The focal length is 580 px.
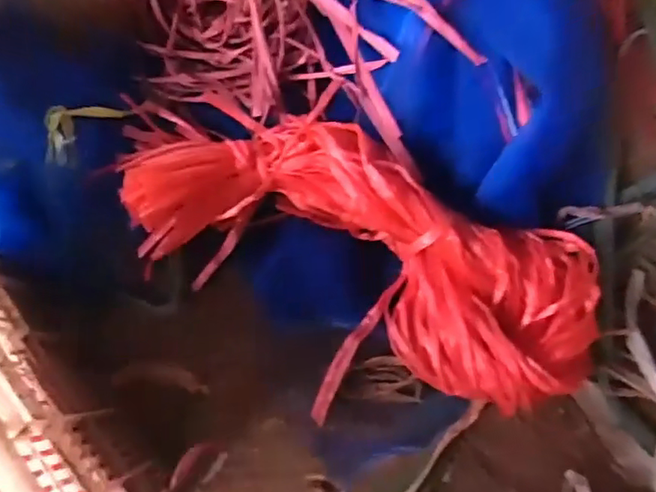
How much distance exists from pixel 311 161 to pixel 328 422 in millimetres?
294

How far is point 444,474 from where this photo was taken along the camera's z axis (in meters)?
0.67

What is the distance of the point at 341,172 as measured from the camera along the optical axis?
607 mm

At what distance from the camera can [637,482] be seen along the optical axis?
66.7 centimetres

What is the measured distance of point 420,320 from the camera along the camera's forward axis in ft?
2.11

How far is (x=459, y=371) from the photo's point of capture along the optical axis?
2.056 feet

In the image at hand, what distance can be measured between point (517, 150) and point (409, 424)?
0.34m

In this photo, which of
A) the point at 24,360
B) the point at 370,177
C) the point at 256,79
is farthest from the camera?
the point at 256,79

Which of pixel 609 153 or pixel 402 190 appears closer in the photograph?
pixel 402 190

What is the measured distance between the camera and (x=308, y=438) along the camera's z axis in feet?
2.15

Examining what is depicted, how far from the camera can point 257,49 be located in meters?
0.68

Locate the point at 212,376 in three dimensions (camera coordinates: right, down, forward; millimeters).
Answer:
(-133, 150, 667)

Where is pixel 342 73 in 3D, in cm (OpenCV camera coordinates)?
(1.6, -19.9, 67.2)

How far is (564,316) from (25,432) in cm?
53.4

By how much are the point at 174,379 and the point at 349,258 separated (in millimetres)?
243

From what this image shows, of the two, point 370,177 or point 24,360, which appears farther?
point 370,177

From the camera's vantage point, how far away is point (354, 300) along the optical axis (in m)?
0.69

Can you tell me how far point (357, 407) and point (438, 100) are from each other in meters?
0.36

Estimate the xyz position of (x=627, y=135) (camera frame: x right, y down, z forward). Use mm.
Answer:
(384, -142, 752)

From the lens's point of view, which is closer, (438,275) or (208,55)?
(438,275)

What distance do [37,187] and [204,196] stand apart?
19.4cm

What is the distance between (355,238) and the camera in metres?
0.68

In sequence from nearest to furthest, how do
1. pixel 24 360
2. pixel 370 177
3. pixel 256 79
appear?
pixel 24 360
pixel 370 177
pixel 256 79
